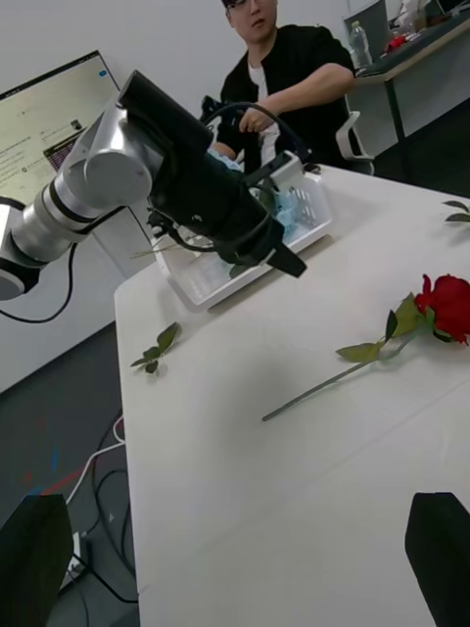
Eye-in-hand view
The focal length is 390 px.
how far away is pixel (202,489) from pixel (382,460)
(in inches) No need to be exact. Say it as you would aloud. Nine inches.
Pixel (388,9) or pixel (382,460), which one's closer? Pixel (382,460).
how far between pixel (388,9) and pixel (33,359)
(in inches) No need to be exact. Say it as you would aloud. One hundred twenty-six inches.
Please tell me whether pixel (270,548) or pixel (402,256) is farther from the camera. Pixel (402,256).
Next: pixel (202,489) or pixel (33,359), which is closer to the camera? Pixel (202,489).
Please tell me the depth of pixel (238,234) as seen from the camera. (in inches) No need to be exact. Say it as you would aloud. Eighteen inches.
How far do you reckon pixel (402,256) is from pixel (238,234)? (in inches) No need to be exact. Say it as you would aloud. Thirteen inches.
